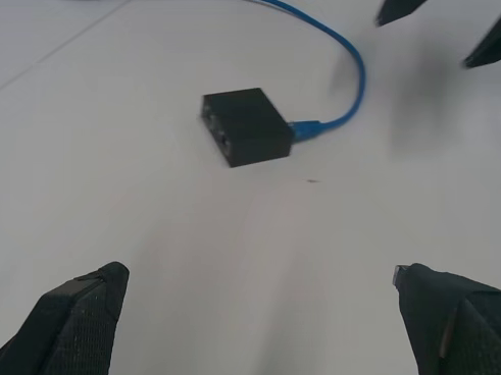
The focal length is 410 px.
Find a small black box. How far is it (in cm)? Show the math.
Pixel: (252, 135)
Edge pixels: (212, 132), (283, 119)
Size in pixels = √((283 − 212)² + (132 − 119)²) = 72 px
Physical size ≈ 4.6 cm
Depth = focal length × physical size ÷ size in pixels = 410 × 4.6 ÷ 72 = 26.2 cm
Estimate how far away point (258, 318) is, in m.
0.194
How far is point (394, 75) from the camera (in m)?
0.338
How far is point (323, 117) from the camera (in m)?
0.293
